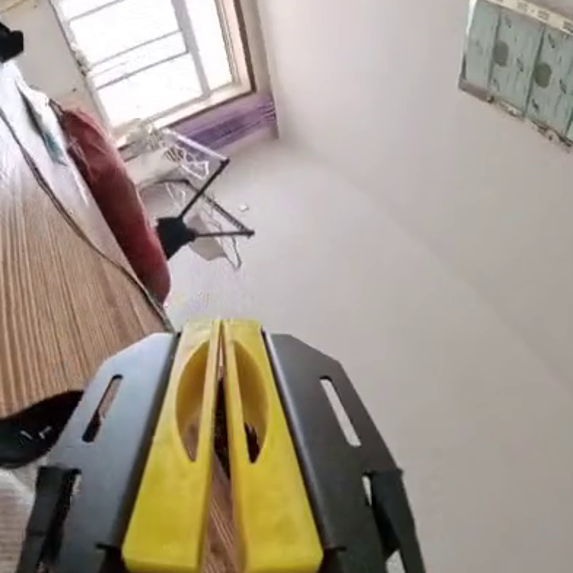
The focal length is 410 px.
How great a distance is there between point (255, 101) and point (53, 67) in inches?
92.54

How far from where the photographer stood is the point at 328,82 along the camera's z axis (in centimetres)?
376.9

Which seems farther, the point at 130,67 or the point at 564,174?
the point at 130,67

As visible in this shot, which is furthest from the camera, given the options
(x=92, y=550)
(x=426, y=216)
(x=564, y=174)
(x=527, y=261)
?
(x=426, y=216)

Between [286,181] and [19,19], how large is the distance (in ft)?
10.55

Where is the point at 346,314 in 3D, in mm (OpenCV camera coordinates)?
(503, 222, 3434)

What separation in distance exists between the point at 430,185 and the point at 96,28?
3556 mm

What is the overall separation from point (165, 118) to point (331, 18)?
7.123 feet

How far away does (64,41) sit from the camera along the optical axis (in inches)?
128.23

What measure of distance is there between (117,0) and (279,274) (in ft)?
10.73

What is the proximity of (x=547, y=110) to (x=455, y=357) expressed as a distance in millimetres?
1859

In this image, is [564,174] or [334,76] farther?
[334,76]

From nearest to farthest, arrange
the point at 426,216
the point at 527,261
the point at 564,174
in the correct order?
the point at 564,174, the point at 527,261, the point at 426,216

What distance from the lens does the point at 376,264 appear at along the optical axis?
12.095 feet

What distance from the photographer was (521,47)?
1870 millimetres

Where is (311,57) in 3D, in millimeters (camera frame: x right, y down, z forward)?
(307, -2259, 3778)

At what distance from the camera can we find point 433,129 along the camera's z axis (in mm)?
2999

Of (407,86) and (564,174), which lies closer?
(564,174)

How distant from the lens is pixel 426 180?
10.930ft

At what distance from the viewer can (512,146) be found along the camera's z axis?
8.096 ft

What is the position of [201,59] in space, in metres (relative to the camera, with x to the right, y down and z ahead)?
(-0.901, -2.688, 4.384)

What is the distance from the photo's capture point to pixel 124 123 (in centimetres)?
418.3

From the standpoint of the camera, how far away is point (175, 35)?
13.285ft
